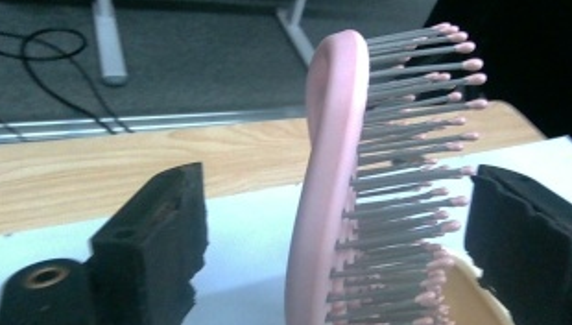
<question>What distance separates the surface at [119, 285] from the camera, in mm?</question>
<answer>The estimated depth of the surface at [119, 285] from the camera is 65 mm.</answer>
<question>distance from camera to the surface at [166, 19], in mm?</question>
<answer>The surface at [166, 19] lies at roughly 1589 mm from the camera.</answer>
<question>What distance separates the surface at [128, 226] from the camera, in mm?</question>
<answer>Seen from the camera, the surface at [128, 226] lies at a depth of 69 mm.</answer>
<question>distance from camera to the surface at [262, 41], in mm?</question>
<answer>From where the picture was taken, the surface at [262, 41] is about 1649 mm away.</answer>
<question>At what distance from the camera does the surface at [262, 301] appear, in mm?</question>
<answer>The surface at [262, 301] is at a depth of 256 mm.</answer>
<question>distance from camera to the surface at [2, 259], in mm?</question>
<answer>The surface at [2, 259] has a depth from the camera of 235 mm.</answer>
